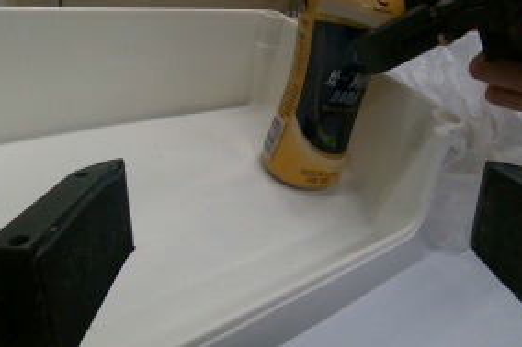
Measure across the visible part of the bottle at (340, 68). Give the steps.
Real span ≈ 4.8 cm
Opposite edges: (294, 50), (368, 79)
Span in the image = √((368 - 294)² + (79 - 50)²) = 79 px
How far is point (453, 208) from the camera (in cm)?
29.7
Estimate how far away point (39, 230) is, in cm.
6.9
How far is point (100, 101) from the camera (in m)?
0.28
